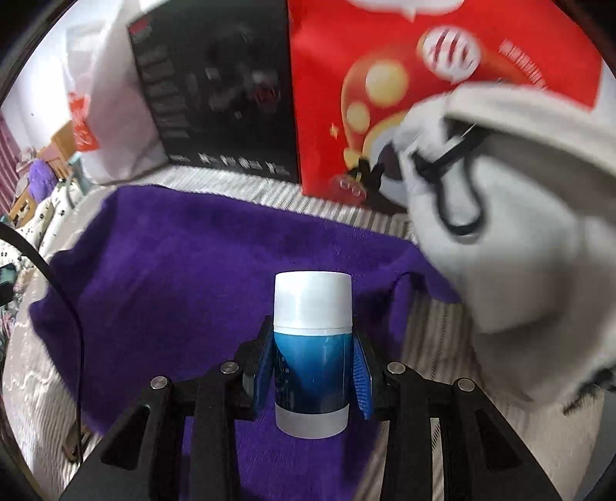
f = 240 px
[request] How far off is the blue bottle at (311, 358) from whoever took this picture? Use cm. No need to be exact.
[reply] 9
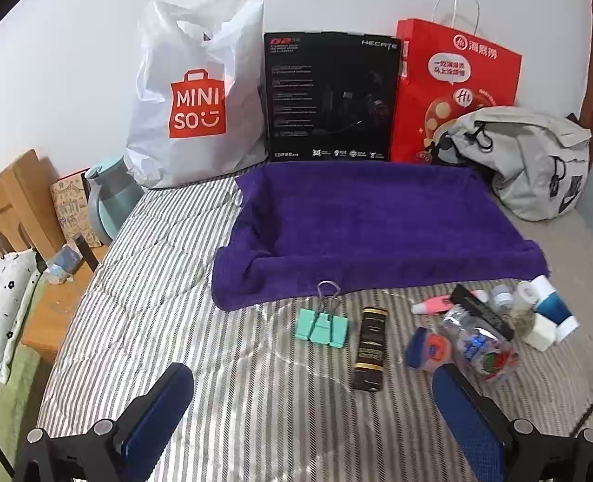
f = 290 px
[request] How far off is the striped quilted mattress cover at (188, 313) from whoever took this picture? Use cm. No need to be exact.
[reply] 26
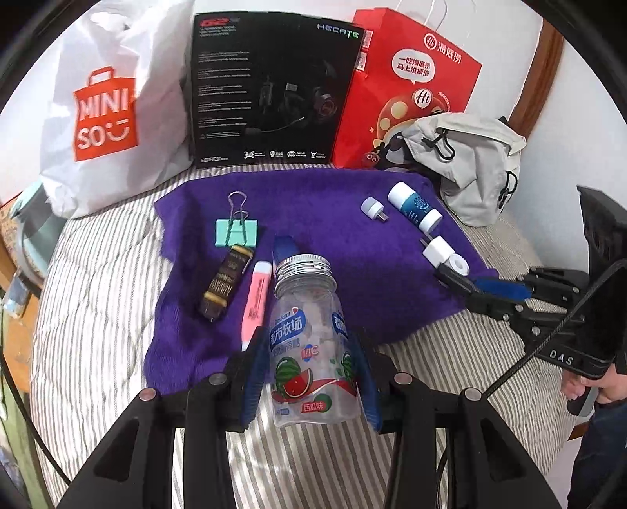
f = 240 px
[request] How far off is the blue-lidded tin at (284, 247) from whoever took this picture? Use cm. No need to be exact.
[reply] 20
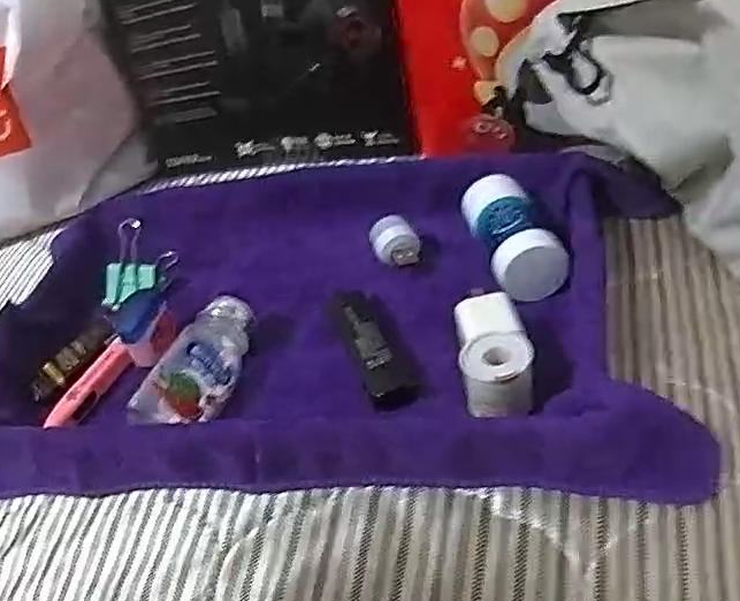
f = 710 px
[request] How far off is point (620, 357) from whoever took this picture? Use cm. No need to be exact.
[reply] 33
